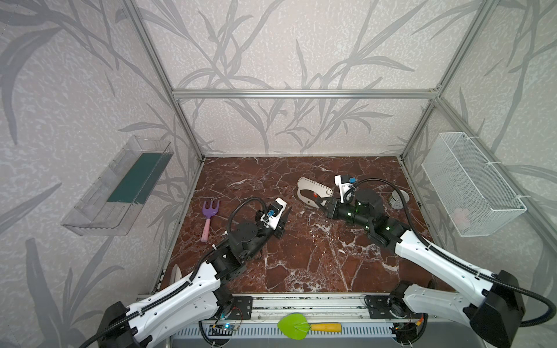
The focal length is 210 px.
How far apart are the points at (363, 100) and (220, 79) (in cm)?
66.5
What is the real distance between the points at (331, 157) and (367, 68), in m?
0.495
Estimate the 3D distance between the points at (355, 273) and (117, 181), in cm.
90.3
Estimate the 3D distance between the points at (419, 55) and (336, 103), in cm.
37.4
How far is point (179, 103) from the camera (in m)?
0.995
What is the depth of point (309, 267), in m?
0.846
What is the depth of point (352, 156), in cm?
126.5
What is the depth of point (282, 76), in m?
0.930
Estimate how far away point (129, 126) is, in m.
0.739
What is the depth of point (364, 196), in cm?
57.4
